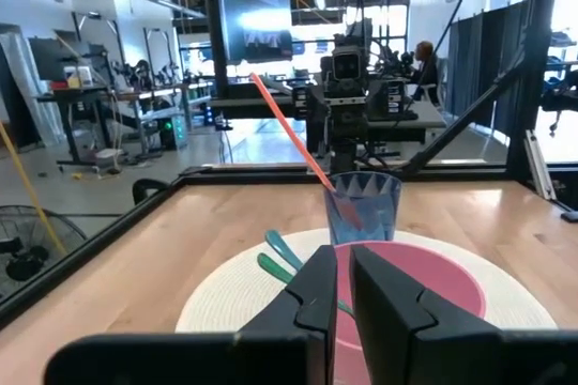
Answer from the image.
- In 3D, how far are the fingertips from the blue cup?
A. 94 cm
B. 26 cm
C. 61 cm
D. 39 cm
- B
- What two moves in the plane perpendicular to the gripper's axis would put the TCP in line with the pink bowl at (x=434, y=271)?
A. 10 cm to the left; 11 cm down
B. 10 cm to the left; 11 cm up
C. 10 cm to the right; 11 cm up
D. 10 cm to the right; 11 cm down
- D
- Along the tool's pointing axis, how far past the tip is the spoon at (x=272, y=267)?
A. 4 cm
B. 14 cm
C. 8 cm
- B
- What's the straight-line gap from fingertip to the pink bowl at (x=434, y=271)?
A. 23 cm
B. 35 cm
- A
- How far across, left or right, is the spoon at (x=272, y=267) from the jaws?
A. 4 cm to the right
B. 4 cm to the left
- B
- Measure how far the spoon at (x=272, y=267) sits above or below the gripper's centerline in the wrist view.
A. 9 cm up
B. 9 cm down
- B
